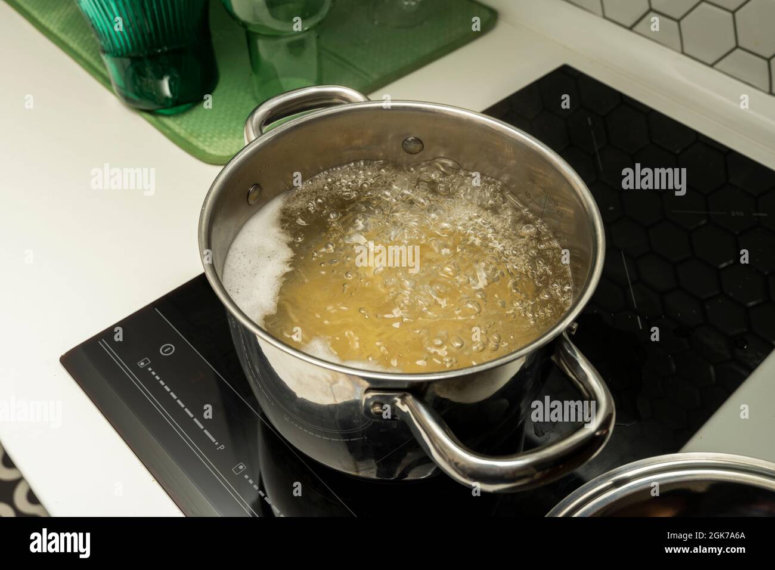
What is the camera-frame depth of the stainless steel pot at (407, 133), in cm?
47.6
